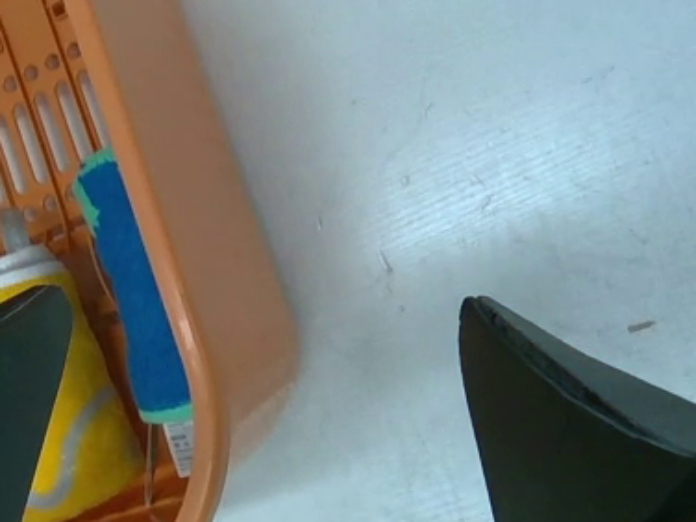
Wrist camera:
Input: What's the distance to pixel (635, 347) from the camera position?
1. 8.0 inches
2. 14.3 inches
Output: 2
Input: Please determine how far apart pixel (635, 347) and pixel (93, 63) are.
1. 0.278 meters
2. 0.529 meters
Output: 1
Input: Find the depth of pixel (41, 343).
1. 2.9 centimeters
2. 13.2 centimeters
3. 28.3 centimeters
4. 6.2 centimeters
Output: 2
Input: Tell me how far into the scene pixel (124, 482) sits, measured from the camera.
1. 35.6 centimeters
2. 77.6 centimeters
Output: 1
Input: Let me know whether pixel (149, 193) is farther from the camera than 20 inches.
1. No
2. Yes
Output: 1
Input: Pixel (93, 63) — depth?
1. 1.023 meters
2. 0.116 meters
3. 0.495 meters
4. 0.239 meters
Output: 4
